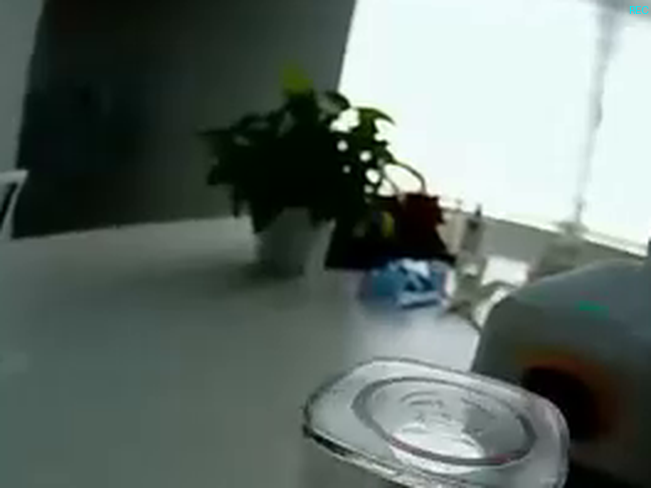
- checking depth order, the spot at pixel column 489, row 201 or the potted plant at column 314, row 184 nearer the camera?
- Should be the potted plant at column 314, row 184.
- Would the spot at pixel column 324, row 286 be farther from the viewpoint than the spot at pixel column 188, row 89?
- no
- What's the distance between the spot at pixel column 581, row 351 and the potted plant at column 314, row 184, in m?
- The distance is about 0.8 m.
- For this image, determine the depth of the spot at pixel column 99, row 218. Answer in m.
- Around 2.7 m.
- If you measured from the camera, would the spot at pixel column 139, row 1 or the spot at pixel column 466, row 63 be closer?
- The spot at pixel column 466, row 63, by the look of it.
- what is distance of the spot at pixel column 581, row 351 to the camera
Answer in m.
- About 0.1 m.
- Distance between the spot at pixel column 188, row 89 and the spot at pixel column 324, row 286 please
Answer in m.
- Around 2.0 m, point to point.
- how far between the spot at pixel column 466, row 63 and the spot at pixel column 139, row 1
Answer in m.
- It's about 1.8 m.
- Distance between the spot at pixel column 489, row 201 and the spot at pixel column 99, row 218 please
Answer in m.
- The distance is about 2.0 m.
